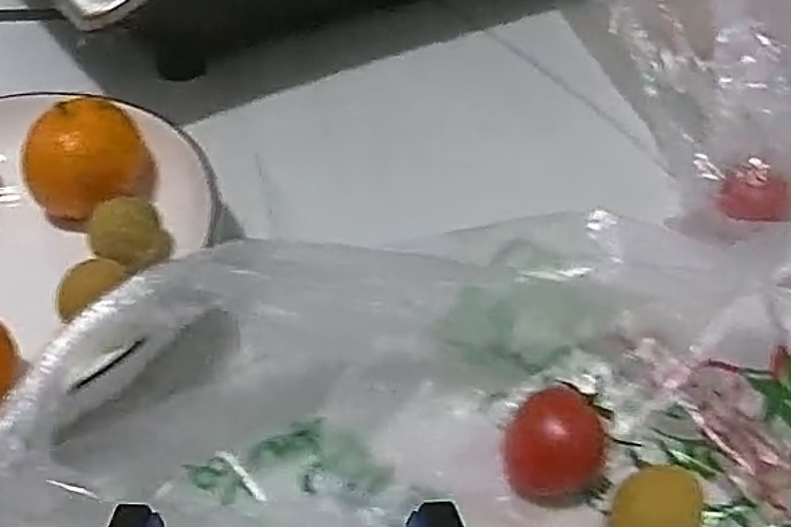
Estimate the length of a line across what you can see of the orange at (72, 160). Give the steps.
Physical size ≈ 4.4 cm
Edge pixels: (24, 181), (138, 132)
Size in the image = sqrt((138 - 24)^2 + (181 - 132)^2) = 124 px
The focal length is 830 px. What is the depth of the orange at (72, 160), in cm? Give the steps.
Distance = focal length * physical size / size in the image = 830 * 4.4 / 124 = 29.5 cm
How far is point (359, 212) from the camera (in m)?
0.30
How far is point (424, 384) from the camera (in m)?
0.23
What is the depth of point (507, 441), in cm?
20.9
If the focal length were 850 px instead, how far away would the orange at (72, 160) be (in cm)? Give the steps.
Distance = focal length * physical size / size in the image = 850 * 4.4 / 124 = 30.2 cm
